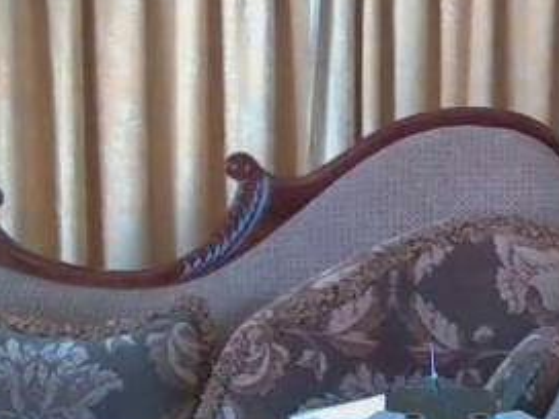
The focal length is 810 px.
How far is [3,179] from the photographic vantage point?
2.391m

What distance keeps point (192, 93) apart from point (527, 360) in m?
1.412

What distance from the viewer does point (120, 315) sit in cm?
171.3

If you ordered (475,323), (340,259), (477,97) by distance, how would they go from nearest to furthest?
(475,323)
(340,259)
(477,97)

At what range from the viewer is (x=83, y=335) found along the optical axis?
1648mm

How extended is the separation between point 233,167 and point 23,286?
0.514m

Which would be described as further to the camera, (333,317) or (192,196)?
(192,196)

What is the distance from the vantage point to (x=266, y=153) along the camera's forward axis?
7.547ft

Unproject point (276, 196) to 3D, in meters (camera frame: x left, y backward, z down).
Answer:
(0.002, -1.838, -0.030)

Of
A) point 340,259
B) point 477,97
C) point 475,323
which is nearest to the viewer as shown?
point 475,323

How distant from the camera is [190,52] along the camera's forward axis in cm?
231.4

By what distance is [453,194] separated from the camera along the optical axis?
5.592 ft

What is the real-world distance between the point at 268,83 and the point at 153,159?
0.395 meters

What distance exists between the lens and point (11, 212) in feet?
7.837

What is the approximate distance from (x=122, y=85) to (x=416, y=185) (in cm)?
99.3

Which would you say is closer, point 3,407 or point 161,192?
point 3,407

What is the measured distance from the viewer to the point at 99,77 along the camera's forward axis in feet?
7.714

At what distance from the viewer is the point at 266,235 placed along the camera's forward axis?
182.1cm

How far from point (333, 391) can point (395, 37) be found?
1.188 m

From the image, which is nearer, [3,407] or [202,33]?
[3,407]

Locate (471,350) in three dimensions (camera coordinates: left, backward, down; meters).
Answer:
(-0.363, -1.485, 0.266)

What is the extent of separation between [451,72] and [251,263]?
920 mm

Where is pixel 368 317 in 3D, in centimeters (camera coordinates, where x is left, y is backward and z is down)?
(-17.2, -152.7, 20.6)
